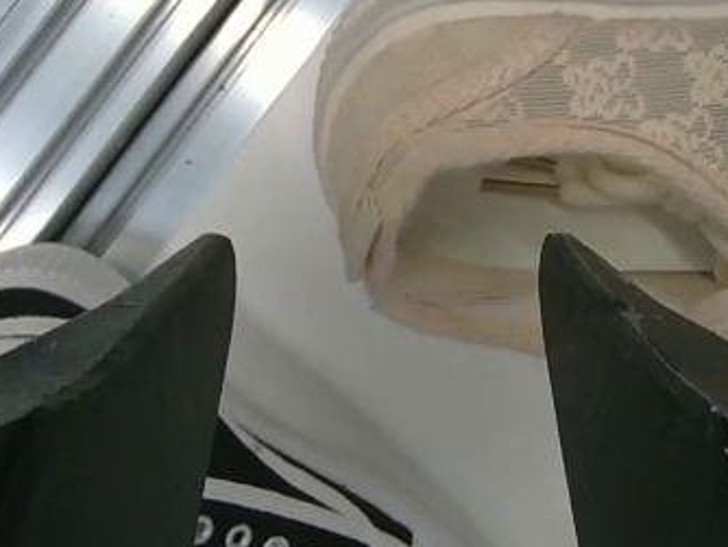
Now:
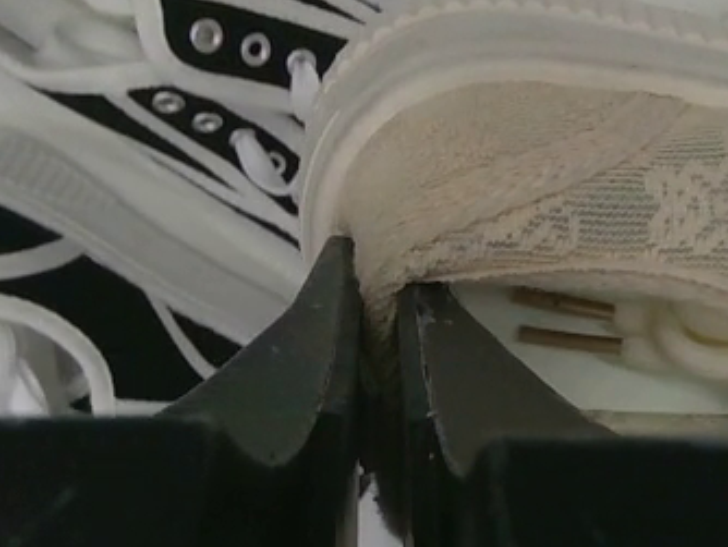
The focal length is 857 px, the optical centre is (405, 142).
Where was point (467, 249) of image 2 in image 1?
moved
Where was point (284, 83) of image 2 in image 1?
out of view
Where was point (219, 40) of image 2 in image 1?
[209, 533]
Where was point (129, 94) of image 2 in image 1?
out of view
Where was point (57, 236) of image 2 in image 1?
out of view
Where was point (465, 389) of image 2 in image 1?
on the gripper
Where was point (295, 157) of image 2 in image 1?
out of view
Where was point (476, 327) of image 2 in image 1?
on the gripper
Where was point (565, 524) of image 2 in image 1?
on the gripper
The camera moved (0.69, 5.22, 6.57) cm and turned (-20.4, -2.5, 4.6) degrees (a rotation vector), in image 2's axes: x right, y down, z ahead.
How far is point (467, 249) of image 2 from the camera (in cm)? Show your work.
Same point in image 1: it moved, so can't triangulate
Depth by eye ≈ 12.1 cm
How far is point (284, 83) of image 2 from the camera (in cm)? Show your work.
Same point in image 1: out of view, so can't triangulate
Depth by eye ≈ 24.1 cm
